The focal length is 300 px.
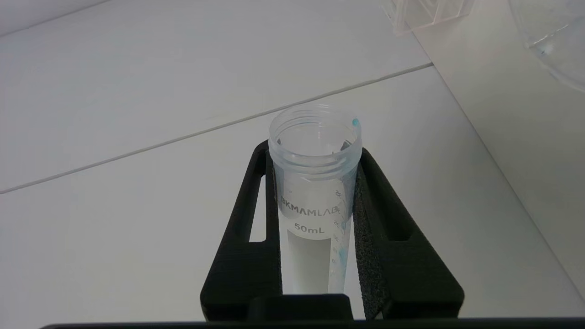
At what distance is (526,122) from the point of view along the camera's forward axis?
280 mm

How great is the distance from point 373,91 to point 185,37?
0.342 m

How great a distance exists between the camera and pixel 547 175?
273mm

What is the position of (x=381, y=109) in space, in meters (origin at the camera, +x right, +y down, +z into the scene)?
(0.120, -0.068, 0.382)

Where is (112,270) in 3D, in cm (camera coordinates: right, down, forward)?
(-21.9, 13.4, 36.1)

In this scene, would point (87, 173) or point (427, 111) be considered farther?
point (87, 173)

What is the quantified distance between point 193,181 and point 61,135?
0.865 feet

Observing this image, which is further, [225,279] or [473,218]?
[473,218]

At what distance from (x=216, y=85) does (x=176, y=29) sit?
17.2cm

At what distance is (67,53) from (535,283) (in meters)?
0.784

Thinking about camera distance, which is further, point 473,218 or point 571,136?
point 473,218

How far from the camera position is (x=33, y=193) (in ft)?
1.416

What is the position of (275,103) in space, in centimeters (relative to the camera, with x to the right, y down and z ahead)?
(-2.0, -8.4, 41.6)

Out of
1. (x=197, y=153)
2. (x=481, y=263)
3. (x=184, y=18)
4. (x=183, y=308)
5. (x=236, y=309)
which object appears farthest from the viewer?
(x=184, y=18)

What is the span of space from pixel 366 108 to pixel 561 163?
0.661ft

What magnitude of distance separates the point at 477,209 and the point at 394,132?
0.124 m

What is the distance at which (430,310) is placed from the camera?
0.064m

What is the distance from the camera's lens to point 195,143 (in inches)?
16.32

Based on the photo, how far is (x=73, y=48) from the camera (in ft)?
1.853

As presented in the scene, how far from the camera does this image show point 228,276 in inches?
2.77

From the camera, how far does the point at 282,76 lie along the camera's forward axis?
17.09 inches

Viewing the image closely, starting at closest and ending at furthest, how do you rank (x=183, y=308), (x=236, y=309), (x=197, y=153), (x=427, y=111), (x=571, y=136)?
1. (x=236, y=309)
2. (x=571, y=136)
3. (x=183, y=308)
4. (x=427, y=111)
5. (x=197, y=153)

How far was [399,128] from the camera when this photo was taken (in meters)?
0.367
